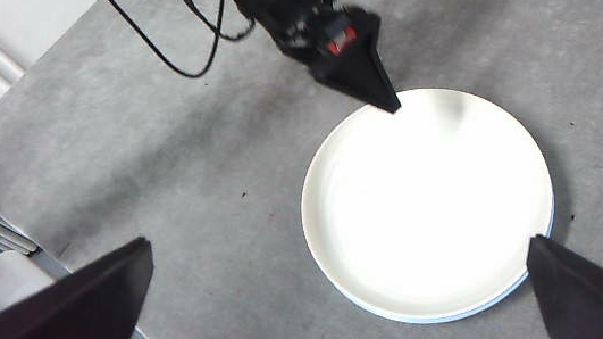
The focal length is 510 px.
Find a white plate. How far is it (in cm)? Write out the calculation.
Position in the image: (427, 199)
Endpoints: (302, 206), (552, 206)
Size in pixels = 552 - 302 = 250 px
Real size: about 20.5 cm
Depth = focal length * real size / size in pixels = 510 * 20.5 / 250 = 41.8 cm
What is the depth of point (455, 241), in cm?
41.4
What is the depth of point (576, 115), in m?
0.446
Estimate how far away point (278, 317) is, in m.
0.431
